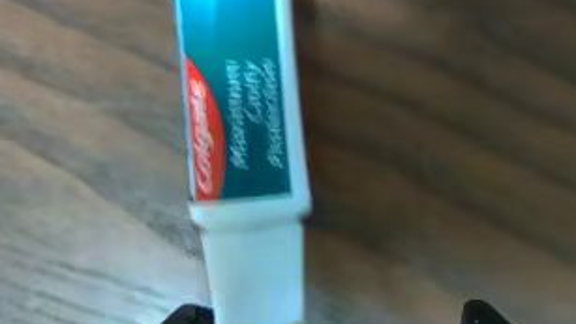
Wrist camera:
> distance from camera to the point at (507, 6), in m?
0.119 meters
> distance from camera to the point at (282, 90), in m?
0.105 meters
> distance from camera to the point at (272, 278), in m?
0.114 meters
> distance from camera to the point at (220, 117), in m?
0.105 meters
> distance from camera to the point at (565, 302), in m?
0.122 meters
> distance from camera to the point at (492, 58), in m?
0.120 meters
